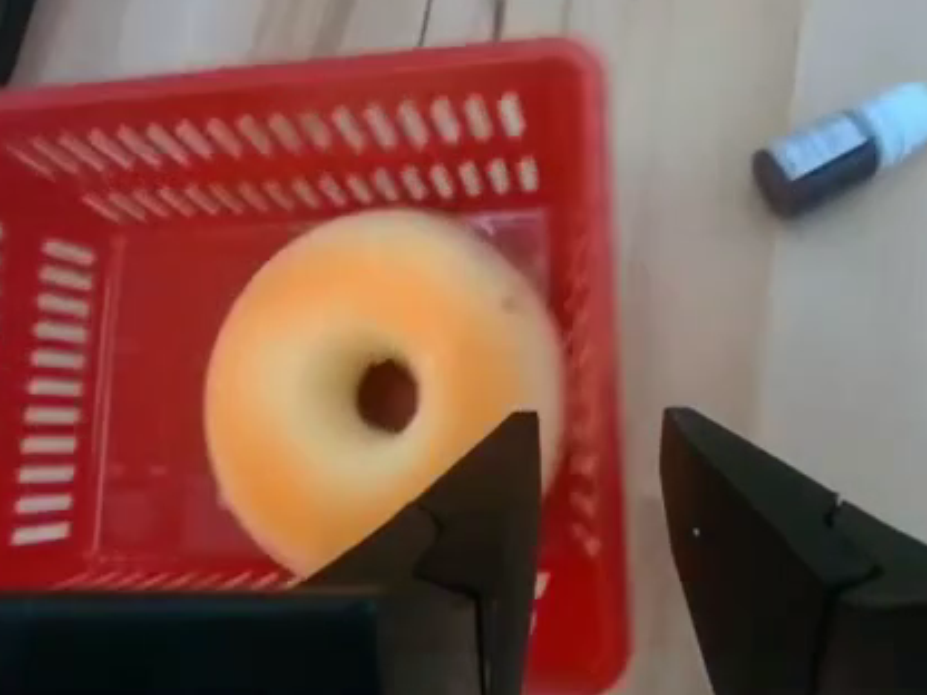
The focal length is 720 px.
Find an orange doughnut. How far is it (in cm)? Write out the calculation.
Pixel: (386, 290)
Opposite edges: (207, 440), (547, 311)
Span in pixels = √((547 - 207)² + (440 - 311)²) = 364 px
Physical span ≈ 7.7 cm
Distance from the camera = focal length × physical span / span in pixels = 720 × 7.7 / 364 = 15.2 cm
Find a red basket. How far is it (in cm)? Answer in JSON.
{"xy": [79, 212], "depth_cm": 17.8}
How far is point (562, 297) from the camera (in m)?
0.176
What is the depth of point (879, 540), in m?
0.066
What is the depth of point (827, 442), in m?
0.169
